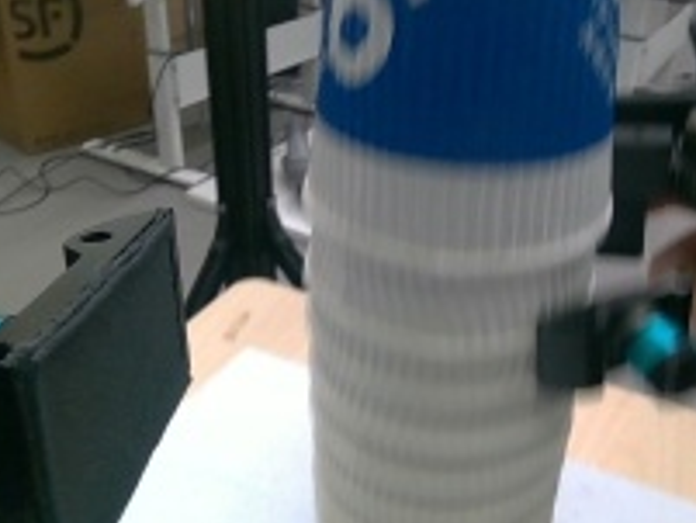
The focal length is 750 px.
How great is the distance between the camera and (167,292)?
0.330 ft

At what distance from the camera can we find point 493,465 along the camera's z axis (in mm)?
193

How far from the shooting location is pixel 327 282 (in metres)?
0.183

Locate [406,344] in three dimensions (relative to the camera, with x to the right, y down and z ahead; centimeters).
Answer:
(1.4, 1.9, 17.6)

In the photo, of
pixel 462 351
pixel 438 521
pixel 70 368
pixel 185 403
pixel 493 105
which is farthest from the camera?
pixel 185 403

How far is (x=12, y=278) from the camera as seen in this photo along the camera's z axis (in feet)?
6.146

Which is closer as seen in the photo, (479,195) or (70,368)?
(70,368)

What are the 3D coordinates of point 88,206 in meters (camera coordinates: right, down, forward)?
(-0.733, -0.159, 2.190)

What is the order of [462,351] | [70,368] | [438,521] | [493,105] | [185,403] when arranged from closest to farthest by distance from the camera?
1. [70,368]
2. [493,105]
3. [462,351]
4. [438,521]
5. [185,403]

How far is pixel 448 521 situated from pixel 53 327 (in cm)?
15.1

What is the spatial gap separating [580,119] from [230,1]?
1.179m

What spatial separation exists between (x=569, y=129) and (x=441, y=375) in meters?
0.064

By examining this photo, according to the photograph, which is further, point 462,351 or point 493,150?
point 462,351

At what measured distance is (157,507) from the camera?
1.592 feet

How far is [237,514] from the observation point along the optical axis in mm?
479

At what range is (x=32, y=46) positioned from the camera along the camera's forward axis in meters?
2.373

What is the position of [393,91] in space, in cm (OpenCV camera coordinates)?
(0.9, -3.5, 15.3)

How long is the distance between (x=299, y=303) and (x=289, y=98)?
2279mm

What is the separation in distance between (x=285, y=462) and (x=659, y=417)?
0.935 feet

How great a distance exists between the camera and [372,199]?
6.49 inches

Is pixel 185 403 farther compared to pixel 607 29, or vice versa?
pixel 185 403

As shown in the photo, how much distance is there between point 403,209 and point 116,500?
94mm

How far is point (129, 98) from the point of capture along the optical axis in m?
2.638
